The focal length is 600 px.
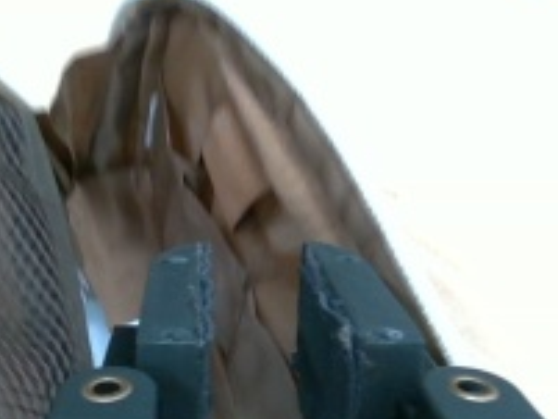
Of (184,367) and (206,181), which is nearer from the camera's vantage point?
(184,367)

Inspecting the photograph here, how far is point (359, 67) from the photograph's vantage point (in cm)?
30.2

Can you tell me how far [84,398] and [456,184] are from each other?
0.22m

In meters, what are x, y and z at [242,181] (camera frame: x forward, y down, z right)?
(0.142, -0.006, -0.009)

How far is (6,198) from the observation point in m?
0.15

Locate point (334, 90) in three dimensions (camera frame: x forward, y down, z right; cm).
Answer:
(29.2, -5.5, 2.5)

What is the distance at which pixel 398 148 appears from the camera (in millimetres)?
272

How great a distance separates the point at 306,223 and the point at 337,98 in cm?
16.9

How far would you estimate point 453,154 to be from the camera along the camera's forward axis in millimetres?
273

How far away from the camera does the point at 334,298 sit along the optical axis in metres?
0.09

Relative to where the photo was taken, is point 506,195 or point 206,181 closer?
point 206,181

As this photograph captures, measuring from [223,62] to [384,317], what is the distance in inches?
3.50

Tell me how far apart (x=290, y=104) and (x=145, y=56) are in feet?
0.28

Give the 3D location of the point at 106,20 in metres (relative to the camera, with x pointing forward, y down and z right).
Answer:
(0.309, -0.097, -0.089)

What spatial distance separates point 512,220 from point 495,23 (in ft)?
0.42

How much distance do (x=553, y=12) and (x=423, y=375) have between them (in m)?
0.32

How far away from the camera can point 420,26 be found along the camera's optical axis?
0.33 m

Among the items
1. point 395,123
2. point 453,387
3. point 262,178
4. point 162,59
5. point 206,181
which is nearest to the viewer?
point 453,387

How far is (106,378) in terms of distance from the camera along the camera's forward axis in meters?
0.07

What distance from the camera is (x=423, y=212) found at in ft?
0.83

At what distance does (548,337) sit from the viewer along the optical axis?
0.732 ft

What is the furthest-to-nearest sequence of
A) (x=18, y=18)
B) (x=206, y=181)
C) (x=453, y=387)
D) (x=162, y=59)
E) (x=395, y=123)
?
1. (x=18, y=18)
2. (x=395, y=123)
3. (x=162, y=59)
4. (x=206, y=181)
5. (x=453, y=387)

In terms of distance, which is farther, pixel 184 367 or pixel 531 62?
pixel 531 62
